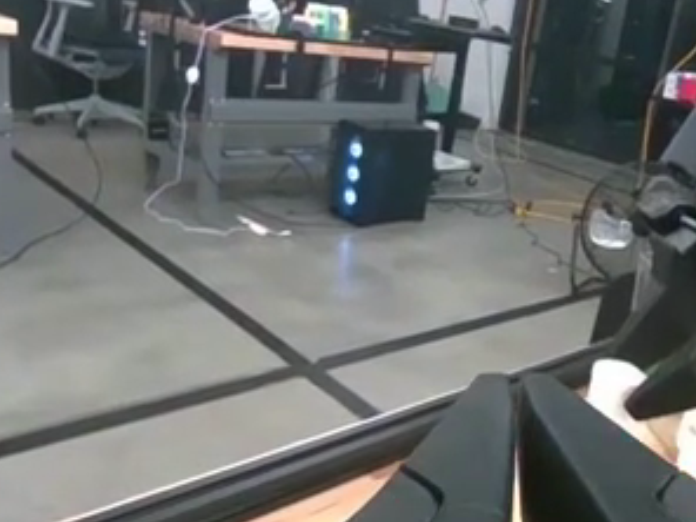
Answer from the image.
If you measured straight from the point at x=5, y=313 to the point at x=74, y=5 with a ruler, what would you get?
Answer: 2.45 metres.
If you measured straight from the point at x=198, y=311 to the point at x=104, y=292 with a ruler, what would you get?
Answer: 0.34 metres.
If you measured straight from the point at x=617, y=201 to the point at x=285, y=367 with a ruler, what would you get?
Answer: 1.81 metres.
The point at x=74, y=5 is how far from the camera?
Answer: 4.38 metres.
